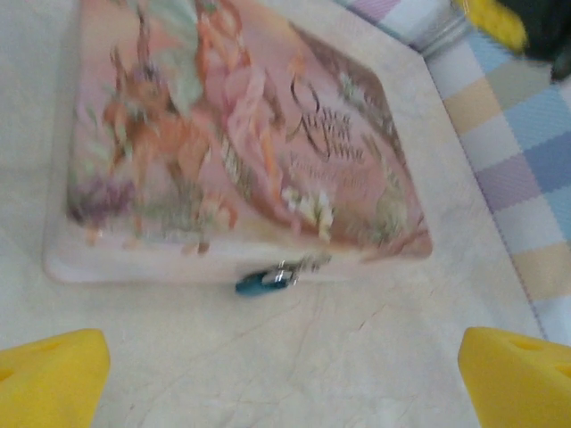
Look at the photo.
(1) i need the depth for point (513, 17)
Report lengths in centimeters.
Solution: 21.8 centimeters
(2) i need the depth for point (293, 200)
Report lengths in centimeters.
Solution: 18.9 centimeters
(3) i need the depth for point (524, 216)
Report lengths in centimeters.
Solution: 65.0 centimeters
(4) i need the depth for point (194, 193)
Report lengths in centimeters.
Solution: 15.0 centimeters
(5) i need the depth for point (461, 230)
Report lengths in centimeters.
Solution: 52.6 centimeters
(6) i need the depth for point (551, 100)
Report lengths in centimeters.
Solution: 62.1 centimeters
